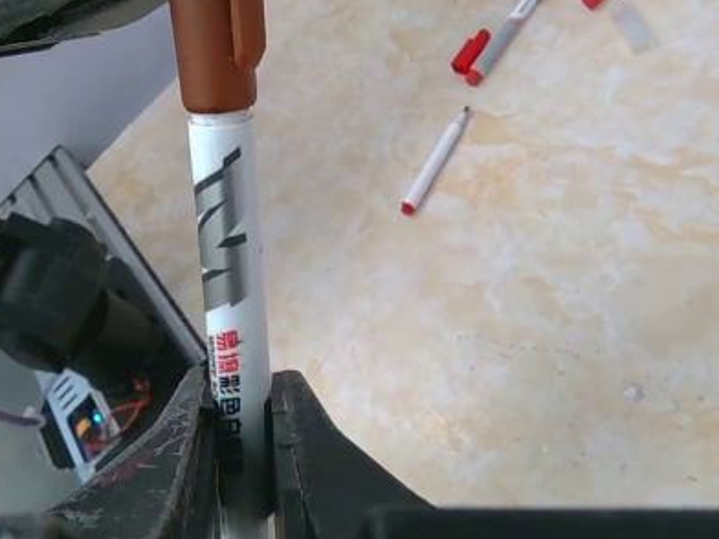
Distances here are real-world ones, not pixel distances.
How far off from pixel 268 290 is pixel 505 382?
0.18 metres

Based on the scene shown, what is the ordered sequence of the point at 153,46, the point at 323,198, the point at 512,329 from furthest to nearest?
the point at 153,46
the point at 323,198
the point at 512,329

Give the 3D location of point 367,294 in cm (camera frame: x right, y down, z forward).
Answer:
(0.4, 1.6, 47.1)

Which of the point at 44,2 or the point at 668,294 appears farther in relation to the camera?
the point at 668,294

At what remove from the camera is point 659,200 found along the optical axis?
41.7 cm

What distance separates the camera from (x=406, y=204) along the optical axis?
1.581 ft

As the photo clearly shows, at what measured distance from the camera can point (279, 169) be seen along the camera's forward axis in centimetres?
56.2

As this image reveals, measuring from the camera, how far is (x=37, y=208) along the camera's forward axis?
69.1 centimetres

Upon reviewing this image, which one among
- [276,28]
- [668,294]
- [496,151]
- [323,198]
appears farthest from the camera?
[276,28]

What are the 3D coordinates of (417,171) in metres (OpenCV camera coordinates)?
(0.038, -0.067, 0.503)

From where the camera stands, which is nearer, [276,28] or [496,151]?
[496,151]

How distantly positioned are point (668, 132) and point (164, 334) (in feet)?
1.16

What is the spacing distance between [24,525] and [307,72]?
59.7 centimetres

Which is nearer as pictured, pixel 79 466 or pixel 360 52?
pixel 79 466

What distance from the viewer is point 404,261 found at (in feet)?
1.54

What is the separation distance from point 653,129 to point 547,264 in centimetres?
10.1

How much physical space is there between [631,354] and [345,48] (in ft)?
1.13

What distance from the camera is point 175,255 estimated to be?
0.57 m

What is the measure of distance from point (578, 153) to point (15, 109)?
529 mm

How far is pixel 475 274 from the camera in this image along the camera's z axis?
0.44 metres

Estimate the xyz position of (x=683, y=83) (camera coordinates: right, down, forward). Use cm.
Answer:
(18.7, -10.9, 44.6)

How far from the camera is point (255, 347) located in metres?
0.12

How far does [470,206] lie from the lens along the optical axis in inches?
18.44
